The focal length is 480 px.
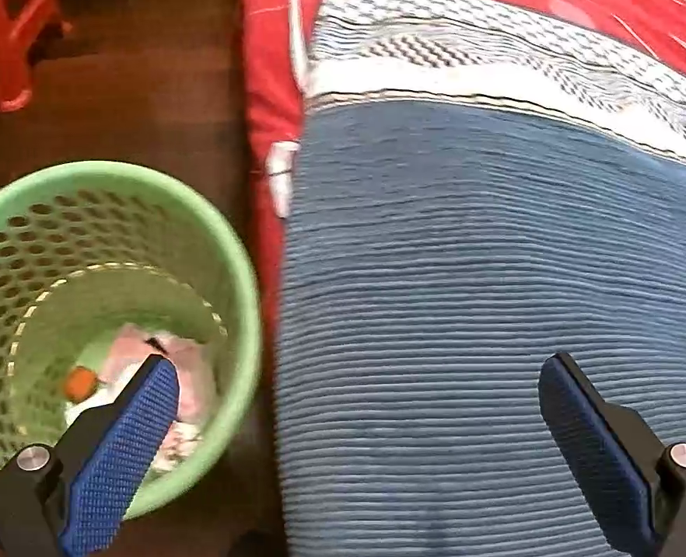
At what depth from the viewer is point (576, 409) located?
90mm

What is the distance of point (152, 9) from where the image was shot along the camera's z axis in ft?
3.67

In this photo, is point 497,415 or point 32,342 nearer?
point 497,415

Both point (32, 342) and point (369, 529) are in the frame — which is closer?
point (369, 529)

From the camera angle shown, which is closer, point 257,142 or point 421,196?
point 421,196

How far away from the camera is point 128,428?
8.8cm

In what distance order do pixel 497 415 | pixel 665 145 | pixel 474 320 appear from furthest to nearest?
1. pixel 665 145
2. pixel 474 320
3. pixel 497 415

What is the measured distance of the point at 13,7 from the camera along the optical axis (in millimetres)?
838

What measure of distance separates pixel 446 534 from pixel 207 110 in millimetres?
971

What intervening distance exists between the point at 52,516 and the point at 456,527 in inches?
5.95

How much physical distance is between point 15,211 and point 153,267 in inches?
6.35

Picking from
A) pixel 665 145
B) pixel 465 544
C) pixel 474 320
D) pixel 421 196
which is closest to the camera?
pixel 465 544

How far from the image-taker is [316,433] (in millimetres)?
200

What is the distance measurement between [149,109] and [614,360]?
1.00 metres

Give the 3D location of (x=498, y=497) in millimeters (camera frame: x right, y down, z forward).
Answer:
(61, 90, 172)

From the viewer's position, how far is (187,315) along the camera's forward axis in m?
0.49

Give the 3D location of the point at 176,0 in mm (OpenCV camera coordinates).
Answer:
(-494, -792, 1159)

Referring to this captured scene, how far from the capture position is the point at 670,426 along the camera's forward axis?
0.19 metres

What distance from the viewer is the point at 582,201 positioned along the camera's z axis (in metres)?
0.26

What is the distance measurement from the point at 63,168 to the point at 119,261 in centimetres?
13.5

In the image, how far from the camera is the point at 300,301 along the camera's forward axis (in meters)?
0.24

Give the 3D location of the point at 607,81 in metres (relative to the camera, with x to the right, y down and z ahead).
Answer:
(0.234, -0.168, 0.350)

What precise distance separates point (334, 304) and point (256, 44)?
0.28m
